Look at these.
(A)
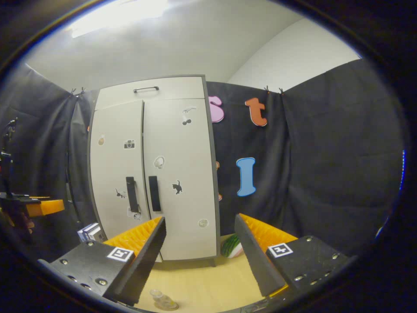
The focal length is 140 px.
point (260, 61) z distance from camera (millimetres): 1490
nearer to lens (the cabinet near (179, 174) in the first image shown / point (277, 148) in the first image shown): cabinet near (179, 174) in the first image shown
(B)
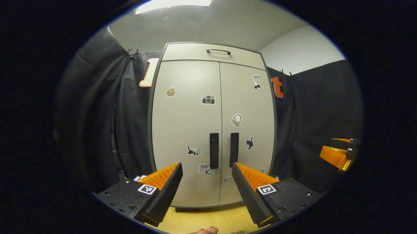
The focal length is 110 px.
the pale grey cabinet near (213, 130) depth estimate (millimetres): 366
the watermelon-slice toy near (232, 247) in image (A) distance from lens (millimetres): 646
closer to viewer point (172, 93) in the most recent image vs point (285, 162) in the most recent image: point (172, 93) in the most recent image
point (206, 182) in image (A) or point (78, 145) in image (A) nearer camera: point (206, 182) in image (A)
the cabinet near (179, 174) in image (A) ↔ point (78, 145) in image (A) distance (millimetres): 833
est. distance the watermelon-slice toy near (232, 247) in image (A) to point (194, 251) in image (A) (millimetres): 288
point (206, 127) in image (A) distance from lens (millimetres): 553
